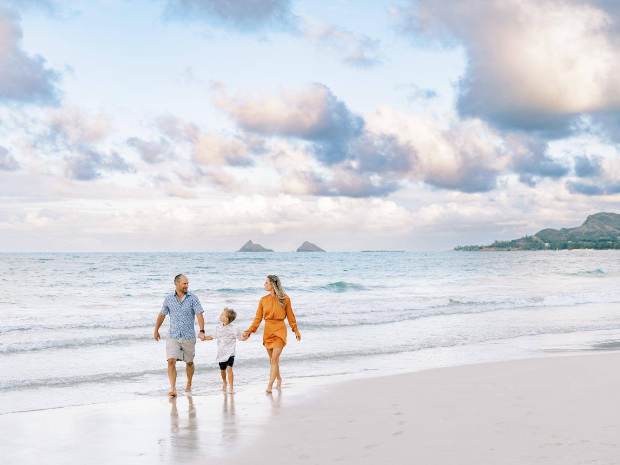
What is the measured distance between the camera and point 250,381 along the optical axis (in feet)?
35.2

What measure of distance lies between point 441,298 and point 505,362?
1560 centimetres

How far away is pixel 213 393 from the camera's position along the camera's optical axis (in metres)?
9.46

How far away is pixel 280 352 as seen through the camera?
9.21 meters

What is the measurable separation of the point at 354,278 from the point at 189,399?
148 ft

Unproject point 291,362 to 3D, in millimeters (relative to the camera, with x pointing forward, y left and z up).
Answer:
(12635, 448, -3132)

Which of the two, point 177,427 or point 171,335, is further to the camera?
point 171,335

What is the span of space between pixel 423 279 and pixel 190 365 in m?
43.1

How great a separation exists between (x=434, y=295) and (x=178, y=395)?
82.6 ft

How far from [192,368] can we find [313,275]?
47826mm

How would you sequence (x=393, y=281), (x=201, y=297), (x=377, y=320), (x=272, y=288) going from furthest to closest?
1. (x=393, y=281)
2. (x=201, y=297)
3. (x=377, y=320)
4. (x=272, y=288)

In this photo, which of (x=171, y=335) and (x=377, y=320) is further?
(x=377, y=320)

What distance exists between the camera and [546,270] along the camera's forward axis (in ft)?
204

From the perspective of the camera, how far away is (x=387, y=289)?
37962 millimetres

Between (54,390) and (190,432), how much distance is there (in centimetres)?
451

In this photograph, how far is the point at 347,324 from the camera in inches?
740

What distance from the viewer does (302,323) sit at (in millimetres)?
18564

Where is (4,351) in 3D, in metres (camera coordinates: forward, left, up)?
(13.51, 7.85, -3.06)

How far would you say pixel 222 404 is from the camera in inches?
331

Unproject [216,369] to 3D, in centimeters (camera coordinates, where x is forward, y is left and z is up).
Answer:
(1174, 211, -307)

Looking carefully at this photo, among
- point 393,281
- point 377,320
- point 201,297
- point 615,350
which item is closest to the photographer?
point 615,350

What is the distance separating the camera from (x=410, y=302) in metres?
25.6
